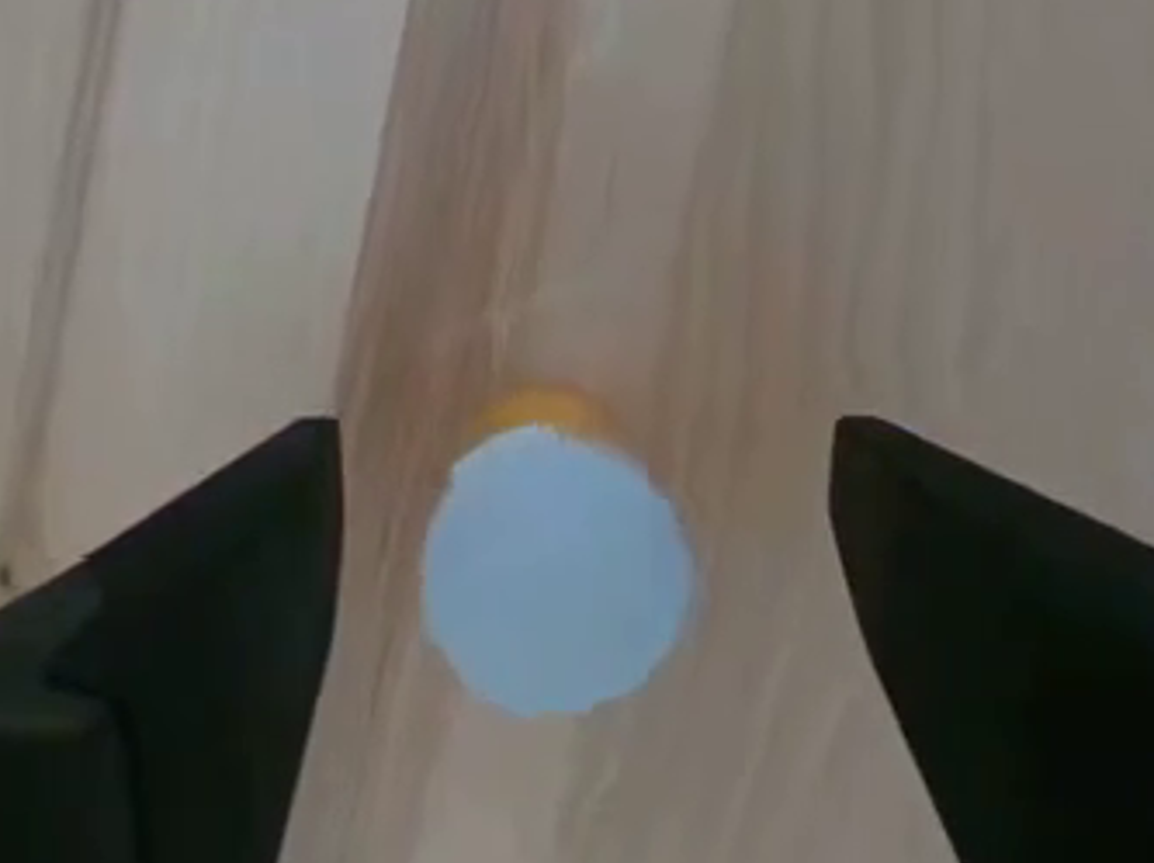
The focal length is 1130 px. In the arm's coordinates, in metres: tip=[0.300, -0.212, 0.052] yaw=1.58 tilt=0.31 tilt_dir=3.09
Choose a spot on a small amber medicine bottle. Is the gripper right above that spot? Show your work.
Small amber medicine bottle: at (556, 563)
Going straight down, the gripper lands at: (594, 472)
Gap right in the picture ≈ -0.004 m
Gap up in the picture ≈ -0.008 m
Picture right, in the arm's axes = (cos(yaw), sin(yaw)) = (cos(1.58), sin(1.58)) = (-0.009, 1.000)
Picture up, in the arm's axes = (-sin(yaw), cos(yaw)) = (-1.000, -0.009)
Move = gap right × picture right + gap up × picture up = -0.004 × (-0.009, 1.000) + (-0.008) × (-1.000, -0.009) = (0.008, -0.004) m
New position = tip + move = (0.300, -0.212) + (0.008, -0.004) = (0.308, -0.216) m
Length of the move = √(0.008² + (-0.004)²) = 0.009 m
Lined up (within 0.02 m)? 0.009 < 0.02, so yes
